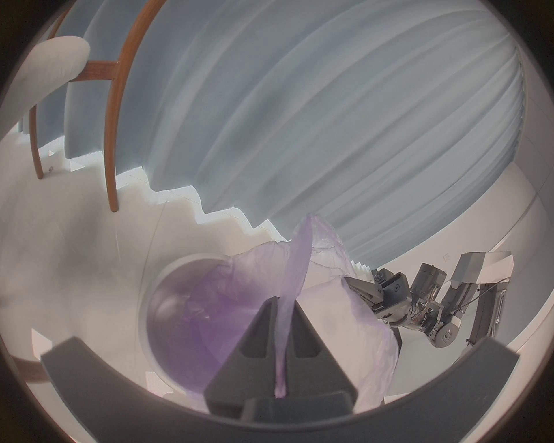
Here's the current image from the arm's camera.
Which sits closer to the camera, the spot at pixel (x=386, y=263) or the spot at pixel (x=161, y=236), in this frame?
The spot at pixel (x=161, y=236).
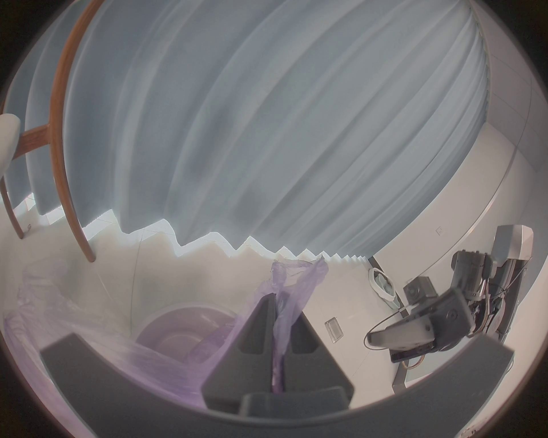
Which sits closer to the camera, the spot at pixel (x=185, y=112) or the spot at pixel (x=367, y=303), in this frame?
The spot at pixel (x=185, y=112).
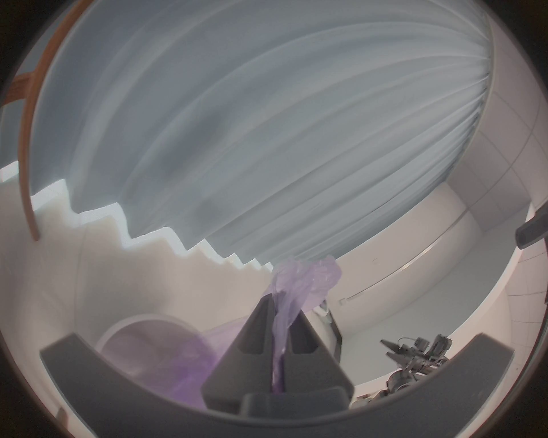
Which sits closer to the camera, the spot at pixel (x=404, y=228) or the spot at pixel (x=371, y=159), in this frame?
The spot at pixel (x=371, y=159).
